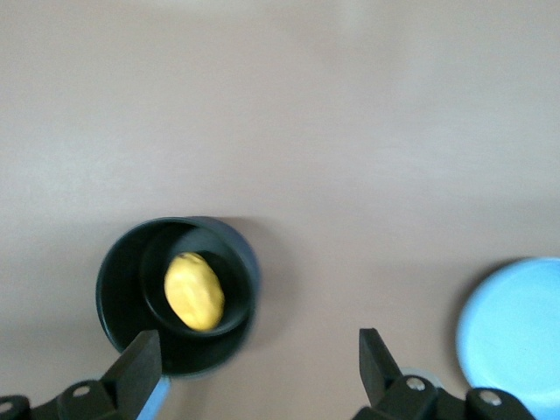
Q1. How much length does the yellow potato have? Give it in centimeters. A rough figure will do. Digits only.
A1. 9

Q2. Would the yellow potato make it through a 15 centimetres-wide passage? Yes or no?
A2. yes

